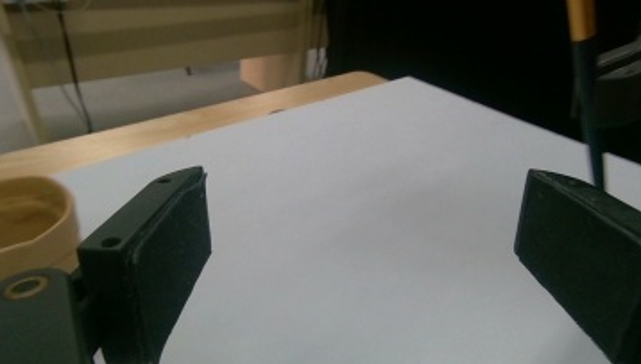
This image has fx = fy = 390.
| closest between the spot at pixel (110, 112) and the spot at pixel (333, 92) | The spot at pixel (333, 92) |
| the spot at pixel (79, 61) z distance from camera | 1.365 m |
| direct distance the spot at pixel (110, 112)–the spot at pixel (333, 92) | 1.748 m |
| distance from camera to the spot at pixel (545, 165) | 0.439 m |
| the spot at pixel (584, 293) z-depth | 0.078 m |
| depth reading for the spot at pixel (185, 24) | 1.530 m |
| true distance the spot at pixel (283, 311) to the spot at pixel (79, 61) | 1.475 m |
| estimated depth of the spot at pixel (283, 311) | 0.249 m |
